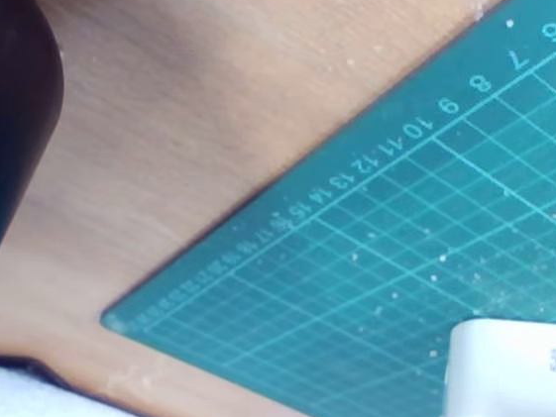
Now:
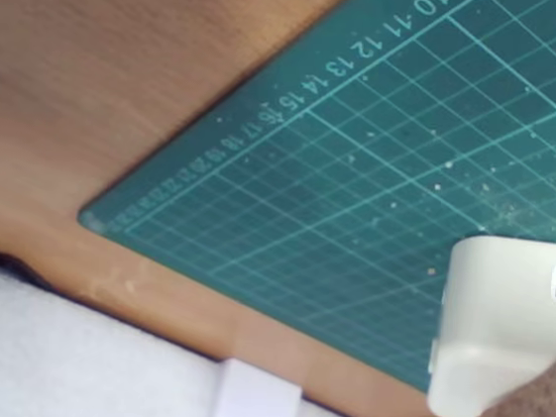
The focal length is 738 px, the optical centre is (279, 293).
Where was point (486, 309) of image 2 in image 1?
[487, 386]
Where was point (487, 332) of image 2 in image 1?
[489, 406]
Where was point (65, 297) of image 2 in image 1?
[84, 395]
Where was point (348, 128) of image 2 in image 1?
[351, 230]
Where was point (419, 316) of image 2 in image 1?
[424, 396]
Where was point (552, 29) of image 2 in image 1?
[522, 145]
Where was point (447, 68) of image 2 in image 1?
[435, 179]
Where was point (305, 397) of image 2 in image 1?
out of view
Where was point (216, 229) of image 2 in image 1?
[231, 324]
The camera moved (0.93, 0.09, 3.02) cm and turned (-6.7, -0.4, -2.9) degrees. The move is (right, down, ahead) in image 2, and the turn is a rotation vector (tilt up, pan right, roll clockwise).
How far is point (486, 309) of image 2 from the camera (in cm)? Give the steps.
In image 1: (487, 386)
Lens distortion: small
With the camera's turn undone = (487, 386) rotated by (6.7, 0.4, 2.9) degrees = (488, 310)
Parallax in x = 488 − 486 = 2 px, too small to triangulate
Depth ≈ 31.9 cm
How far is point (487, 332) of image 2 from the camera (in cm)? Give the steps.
In image 1: (489, 406)
Lens distortion: small
With the camera's turn undone = (489, 406) rotated by (6.7, 0.4, 2.9) degrees = (488, 329)
Parallax in y = 329 − 332 = -3 px, too small to triangulate
Depth ≈ 31.5 cm
